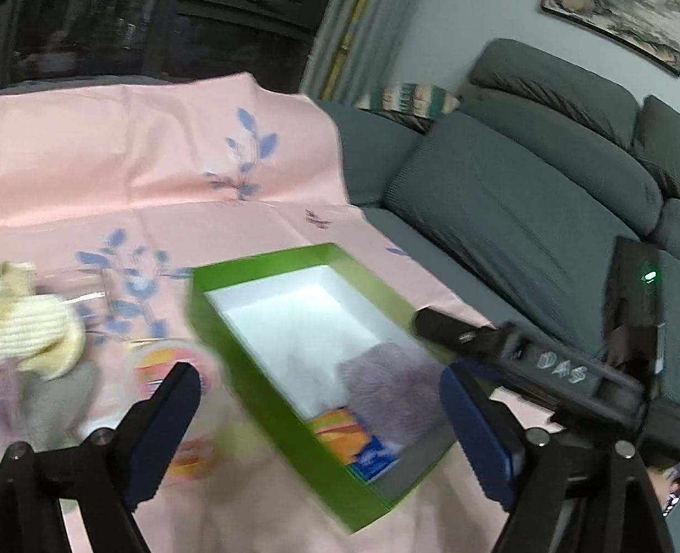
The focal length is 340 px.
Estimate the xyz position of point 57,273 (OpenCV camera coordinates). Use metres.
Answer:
(-0.345, -0.004, 0.307)

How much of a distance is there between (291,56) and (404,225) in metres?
0.92

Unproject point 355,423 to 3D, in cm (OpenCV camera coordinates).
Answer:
(1.4, 12.3, 26.7)

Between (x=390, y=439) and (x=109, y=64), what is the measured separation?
4.111ft

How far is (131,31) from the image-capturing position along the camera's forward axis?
727 mm

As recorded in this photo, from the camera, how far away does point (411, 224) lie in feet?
2.83

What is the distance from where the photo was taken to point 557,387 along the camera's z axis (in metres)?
0.12

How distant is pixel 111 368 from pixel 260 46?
50.06 inches

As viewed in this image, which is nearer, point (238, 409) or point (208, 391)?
point (208, 391)

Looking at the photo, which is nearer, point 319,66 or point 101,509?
point 101,509

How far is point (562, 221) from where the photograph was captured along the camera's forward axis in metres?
0.67

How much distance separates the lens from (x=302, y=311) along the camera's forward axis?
405 millimetres

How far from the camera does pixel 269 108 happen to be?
594 mm

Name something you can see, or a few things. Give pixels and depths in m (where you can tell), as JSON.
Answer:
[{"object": "grey sofa", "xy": [515, 202], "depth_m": 0.719}, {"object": "green box", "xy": [267, 350], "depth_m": 0.340}, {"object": "lilac mesh puff", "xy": [394, 384]}, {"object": "round tub", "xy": [173, 361]}]

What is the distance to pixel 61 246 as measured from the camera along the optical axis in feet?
1.12

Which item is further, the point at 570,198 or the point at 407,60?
the point at 407,60

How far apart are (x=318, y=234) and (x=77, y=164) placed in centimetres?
43.6

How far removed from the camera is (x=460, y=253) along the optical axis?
2.540 ft
